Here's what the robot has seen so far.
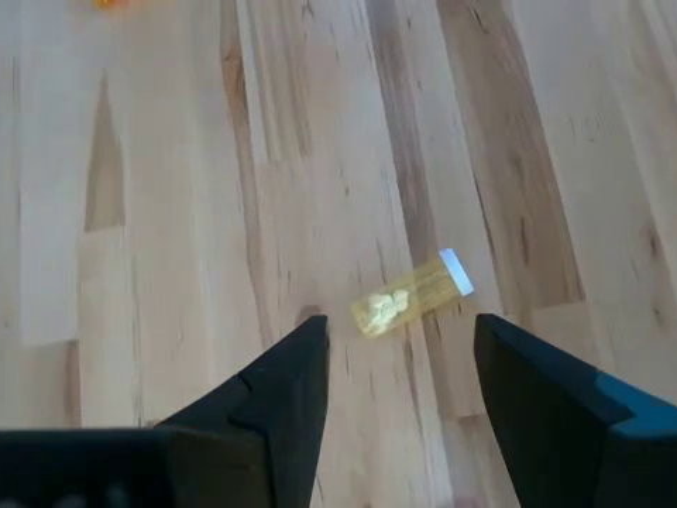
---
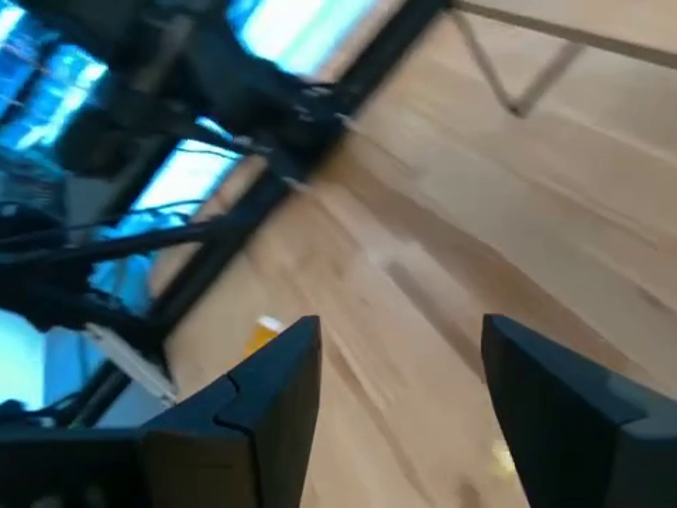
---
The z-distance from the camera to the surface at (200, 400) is 0.07 m.
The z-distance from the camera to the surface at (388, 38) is 0.62 m.
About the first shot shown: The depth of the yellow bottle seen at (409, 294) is 0.25 m.
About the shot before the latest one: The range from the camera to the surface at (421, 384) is 0.25 m.
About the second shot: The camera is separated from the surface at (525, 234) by 0.38 m.
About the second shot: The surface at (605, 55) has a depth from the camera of 0.40 m.
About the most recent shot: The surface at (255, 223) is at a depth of 0.64 m.
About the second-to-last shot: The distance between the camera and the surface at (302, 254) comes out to 0.27 m.
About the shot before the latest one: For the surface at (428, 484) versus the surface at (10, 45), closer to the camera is the surface at (428, 484).
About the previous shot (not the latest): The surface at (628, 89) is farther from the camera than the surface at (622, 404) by 0.18 m.
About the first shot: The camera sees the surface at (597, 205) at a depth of 0.24 m.
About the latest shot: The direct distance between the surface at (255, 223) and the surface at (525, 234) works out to 0.38 m.
